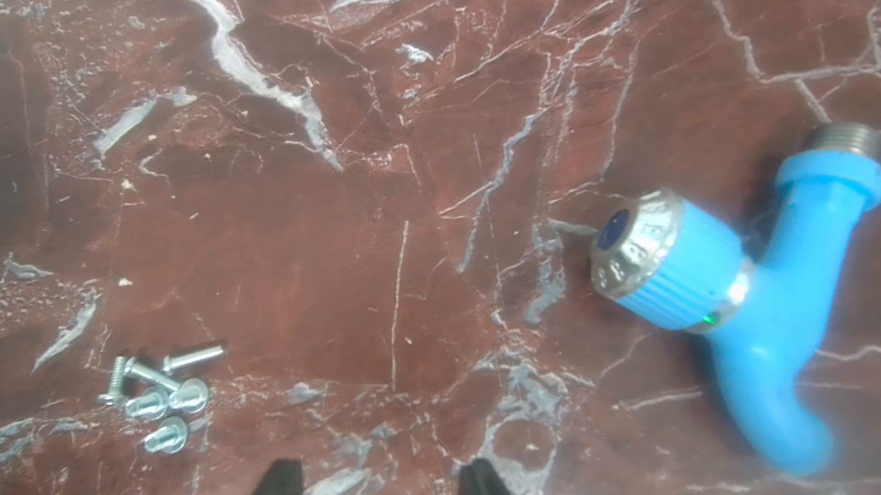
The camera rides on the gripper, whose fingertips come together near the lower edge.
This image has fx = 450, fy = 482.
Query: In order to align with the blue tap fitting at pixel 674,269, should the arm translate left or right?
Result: right
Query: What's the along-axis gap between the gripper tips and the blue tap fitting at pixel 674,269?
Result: around 5.3 centimeters
